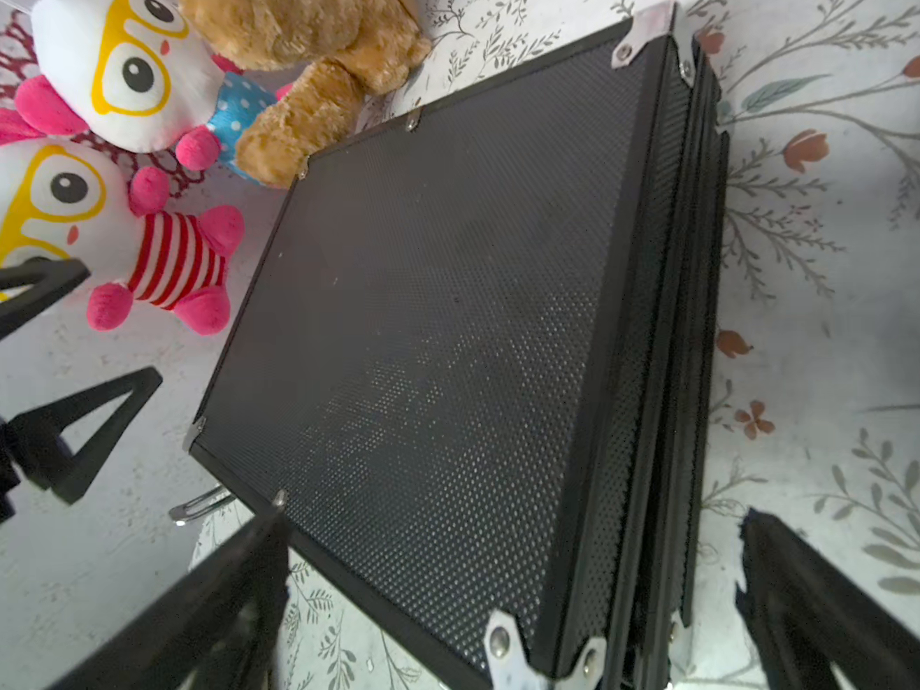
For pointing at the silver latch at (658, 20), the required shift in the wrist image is up.
